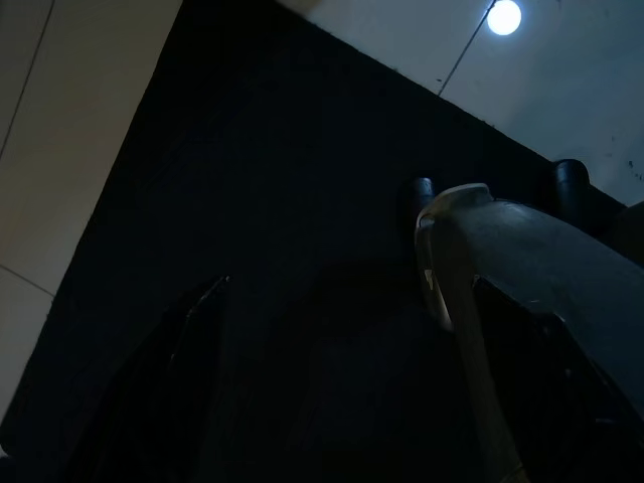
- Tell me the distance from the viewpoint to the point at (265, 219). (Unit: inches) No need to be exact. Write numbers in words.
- Twenty-five inches
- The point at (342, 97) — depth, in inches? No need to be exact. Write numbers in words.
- Twenty-four inches
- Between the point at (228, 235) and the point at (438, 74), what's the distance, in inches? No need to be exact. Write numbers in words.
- Sixteen inches
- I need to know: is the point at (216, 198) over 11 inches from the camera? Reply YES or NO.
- YES
